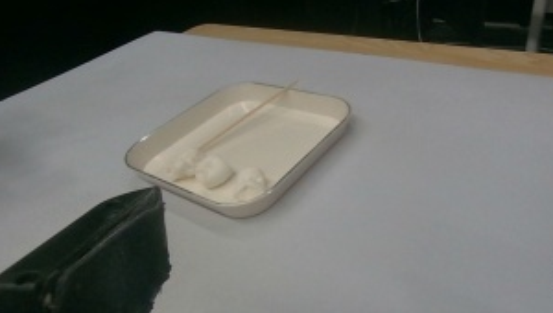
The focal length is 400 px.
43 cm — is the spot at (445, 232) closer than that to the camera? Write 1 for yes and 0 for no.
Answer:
1
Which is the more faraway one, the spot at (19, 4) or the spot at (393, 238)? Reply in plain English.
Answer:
The spot at (19, 4) lies farther out.
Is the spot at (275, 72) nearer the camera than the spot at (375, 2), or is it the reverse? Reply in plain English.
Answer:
the spot at (275, 72)
